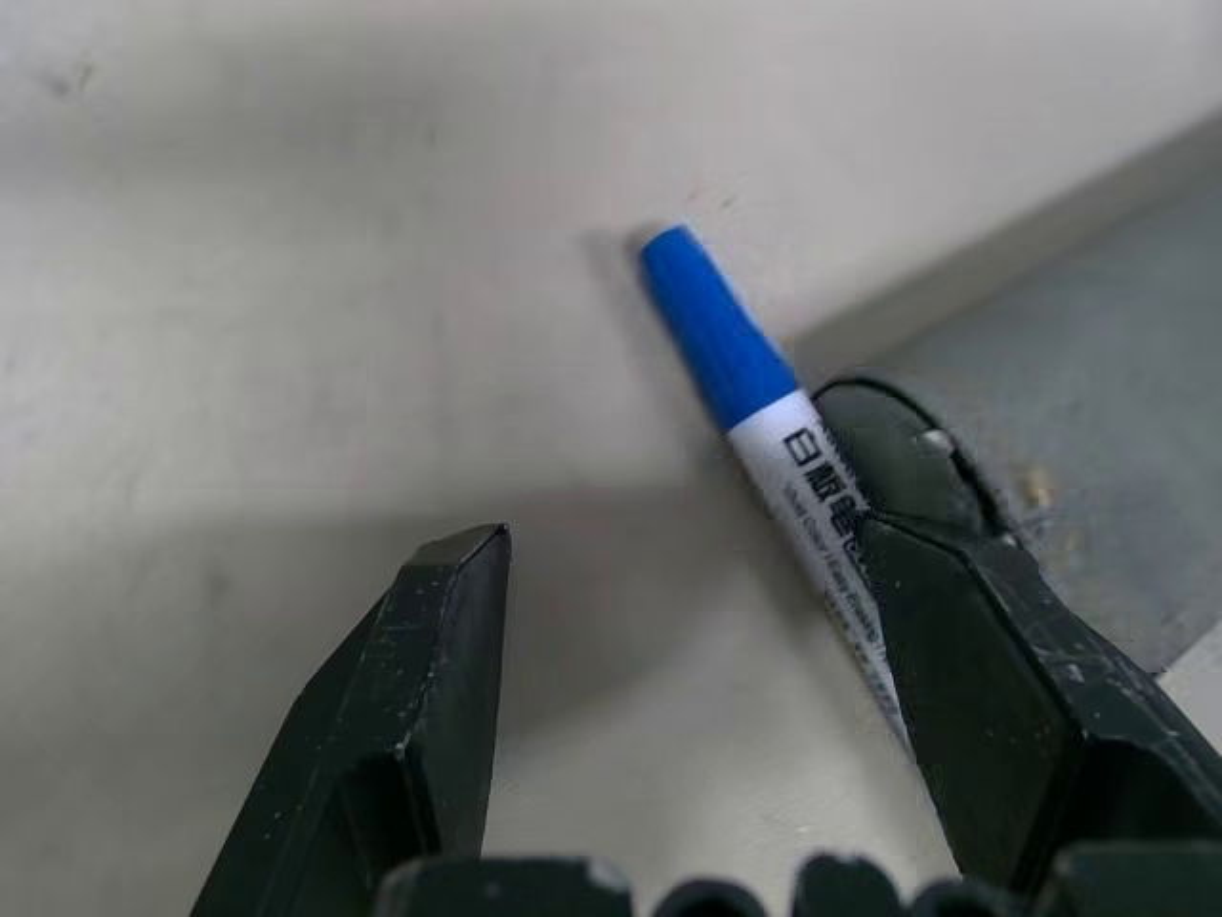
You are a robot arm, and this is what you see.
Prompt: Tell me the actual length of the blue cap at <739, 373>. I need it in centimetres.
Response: 3.2

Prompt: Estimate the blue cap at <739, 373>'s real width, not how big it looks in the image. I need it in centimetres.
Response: 1.1

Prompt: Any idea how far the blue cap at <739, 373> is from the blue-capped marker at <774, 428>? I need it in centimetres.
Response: 1.0

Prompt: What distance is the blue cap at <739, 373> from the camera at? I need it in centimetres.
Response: 11.5

